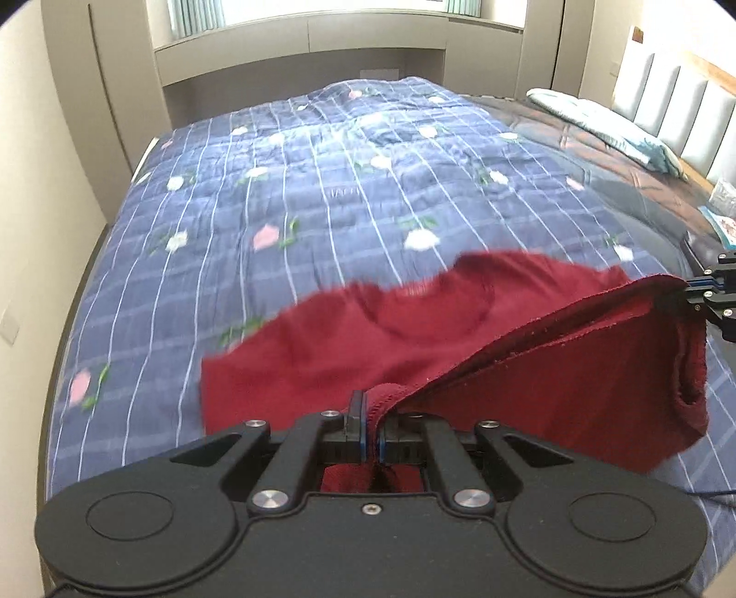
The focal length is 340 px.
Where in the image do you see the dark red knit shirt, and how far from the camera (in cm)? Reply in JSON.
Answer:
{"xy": [414, 341], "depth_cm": 36.9}

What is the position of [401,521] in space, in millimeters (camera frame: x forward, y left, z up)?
(55, -5, -37)

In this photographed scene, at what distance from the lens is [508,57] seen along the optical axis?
1405 mm

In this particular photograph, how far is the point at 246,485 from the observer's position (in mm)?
73

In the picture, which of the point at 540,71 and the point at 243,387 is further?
the point at 540,71

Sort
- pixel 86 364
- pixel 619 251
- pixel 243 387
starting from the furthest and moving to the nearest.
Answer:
pixel 619 251 > pixel 86 364 > pixel 243 387

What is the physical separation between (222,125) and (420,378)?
3.251 feet

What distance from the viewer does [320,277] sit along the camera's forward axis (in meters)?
0.451

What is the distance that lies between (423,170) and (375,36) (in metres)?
1.215

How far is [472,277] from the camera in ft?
1.389

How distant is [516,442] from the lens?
86mm

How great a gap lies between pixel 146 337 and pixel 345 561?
451mm

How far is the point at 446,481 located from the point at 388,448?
0.035 m

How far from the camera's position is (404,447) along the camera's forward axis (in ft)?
0.323

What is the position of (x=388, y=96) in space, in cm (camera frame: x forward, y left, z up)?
(91.4, -4.8, 68.5)

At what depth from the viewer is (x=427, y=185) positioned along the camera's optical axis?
1.931 ft

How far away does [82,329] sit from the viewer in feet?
1.275

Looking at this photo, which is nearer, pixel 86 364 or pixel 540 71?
pixel 86 364

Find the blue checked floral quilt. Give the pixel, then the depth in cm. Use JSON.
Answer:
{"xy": [345, 193], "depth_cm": 58.8}
